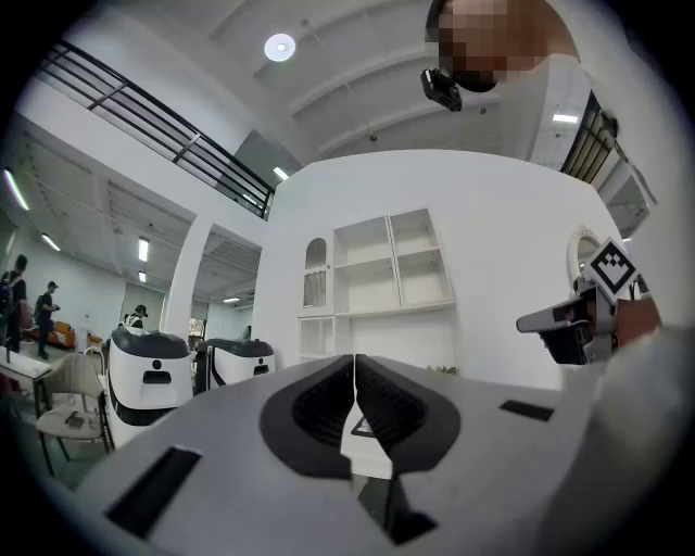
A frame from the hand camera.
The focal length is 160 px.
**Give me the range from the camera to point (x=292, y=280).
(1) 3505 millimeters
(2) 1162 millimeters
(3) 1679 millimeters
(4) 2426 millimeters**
(3)

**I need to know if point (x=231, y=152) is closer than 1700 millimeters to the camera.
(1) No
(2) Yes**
(1)

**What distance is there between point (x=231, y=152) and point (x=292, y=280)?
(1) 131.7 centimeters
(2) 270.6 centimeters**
(2)

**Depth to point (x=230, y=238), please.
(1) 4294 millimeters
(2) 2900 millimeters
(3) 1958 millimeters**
(3)

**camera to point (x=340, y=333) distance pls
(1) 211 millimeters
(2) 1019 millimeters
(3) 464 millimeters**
(2)

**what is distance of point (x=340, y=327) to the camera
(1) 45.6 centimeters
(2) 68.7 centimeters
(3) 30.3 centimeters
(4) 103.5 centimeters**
(4)

